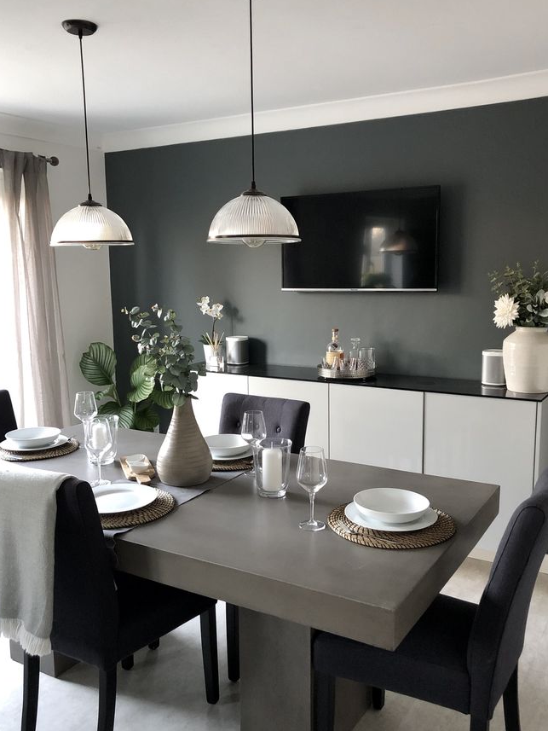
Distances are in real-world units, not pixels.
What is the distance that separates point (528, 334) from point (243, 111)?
2.18 m

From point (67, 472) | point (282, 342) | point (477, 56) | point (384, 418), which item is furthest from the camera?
point (282, 342)

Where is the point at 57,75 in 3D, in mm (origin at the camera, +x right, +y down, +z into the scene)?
(-1043, -1395, 3383)

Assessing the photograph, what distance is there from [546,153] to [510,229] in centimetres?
39

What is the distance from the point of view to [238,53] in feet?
9.99

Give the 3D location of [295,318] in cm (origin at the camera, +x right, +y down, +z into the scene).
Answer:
(13, -29, 438)

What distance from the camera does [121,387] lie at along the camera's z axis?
17.2 ft

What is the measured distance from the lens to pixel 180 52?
3.02 m

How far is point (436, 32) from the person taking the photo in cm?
280

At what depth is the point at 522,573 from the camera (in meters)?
1.70

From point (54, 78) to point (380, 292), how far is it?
2048 millimetres

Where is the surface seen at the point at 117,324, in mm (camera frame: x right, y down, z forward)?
(-1170, -304, 5184)

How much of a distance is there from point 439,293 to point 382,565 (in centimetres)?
237

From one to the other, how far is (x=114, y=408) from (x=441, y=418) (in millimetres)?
2288

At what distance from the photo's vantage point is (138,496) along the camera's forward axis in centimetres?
224

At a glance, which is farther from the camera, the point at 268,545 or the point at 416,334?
the point at 416,334

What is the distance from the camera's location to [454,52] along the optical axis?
3.06m

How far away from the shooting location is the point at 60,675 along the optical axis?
2668 mm

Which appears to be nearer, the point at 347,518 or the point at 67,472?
the point at 347,518

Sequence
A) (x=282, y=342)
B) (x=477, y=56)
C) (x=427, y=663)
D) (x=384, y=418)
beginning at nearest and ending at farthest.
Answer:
1. (x=427, y=663)
2. (x=477, y=56)
3. (x=384, y=418)
4. (x=282, y=342)

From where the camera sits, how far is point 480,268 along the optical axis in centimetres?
371

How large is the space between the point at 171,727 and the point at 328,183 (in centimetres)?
301

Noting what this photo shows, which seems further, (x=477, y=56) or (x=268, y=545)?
(x=477, y=56)
